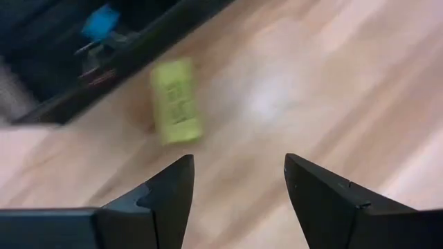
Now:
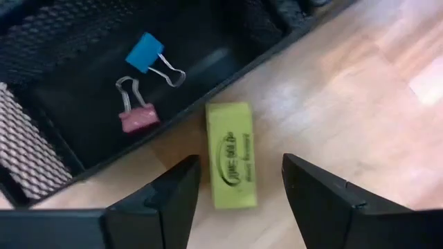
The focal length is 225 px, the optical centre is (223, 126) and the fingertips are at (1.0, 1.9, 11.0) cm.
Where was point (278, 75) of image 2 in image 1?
[209, 38]
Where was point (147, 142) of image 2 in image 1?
[105, 97]
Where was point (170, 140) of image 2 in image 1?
[124, 95]
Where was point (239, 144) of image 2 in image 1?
[180, 91]
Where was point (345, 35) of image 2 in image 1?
[257, 4]
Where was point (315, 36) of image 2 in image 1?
[233, 6]
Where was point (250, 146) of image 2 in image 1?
[189, 92]
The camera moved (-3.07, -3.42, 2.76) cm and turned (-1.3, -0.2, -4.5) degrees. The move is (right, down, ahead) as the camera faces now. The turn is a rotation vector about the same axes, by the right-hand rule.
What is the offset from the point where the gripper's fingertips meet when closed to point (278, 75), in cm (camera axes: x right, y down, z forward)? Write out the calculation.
In image 1: (209, 38)
Lens distortion: small
Corrected for the turn = (209, 38) rotated by (1.3, 0.2, 4.5) degrees = (217, 31)
Shift in x = 217 - 278 = -61 px
Pixels from centre = 217 - 223 = -6 px
Depth = (focal length × move right - pixels from centre × move ahead) / shift = (225 × (-3.07) - (-6) × 2.76) / (-61) = (-690.75 - (-16.56)) / (-61) = -674.19 / (-61) = 11.1 cm
Right of the camera = (x - centre x) × depth / focal length = (278 - 223) × 11.1 / 225 = 2.7 cm
Down from the camera = (y - centre y) × depth / focal length = (75 - 126) × 11.1 / 225 = -2.5 cm
Offset = (right, down, depth) - fingertips = (2.7, -2.5, 11.1) - (1.0, 1.9, 11.0) = (1.7, -4.4, 0.1) cm
Would the fingertips close on that exact spot? no
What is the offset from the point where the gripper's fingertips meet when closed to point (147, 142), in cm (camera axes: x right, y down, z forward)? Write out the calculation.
In image 1: (105, 97)
Lens distortion: small
Corrected for the turn = (105, 97) rotated by (1.3, 0.2, 4.5) degrees = (108, 83)
Shift in y = 83 - 142 = -59 px
Pixels from centre = 83 - 126 = -43 px
Depth = (focal length × move down - pixels from centre × move ahead) / shift = (225 × (-3.42) - (-43) × 2.76) / (-59) = (-769.5 - (-118.68)) / (-59) = -650.82 / (-59) = 11.0 cm
Right of the camera = (x - centre x) × depth / focal length = (147 - 223) × 11.0 / 225 = -3.7 cm
Down from the camera = (y - centre y) × depth / focal length = (142 - 126) × 11.0 / 225 = 0.8 cm
Offset = (right, down, depth) - fingertips = (-3.7, 0.8, 11.0) - (1.0, 1.9, 11.0) = (-4.7, -1.1, 0.0) cm
Would the fingertips close on that exact spot? maybe
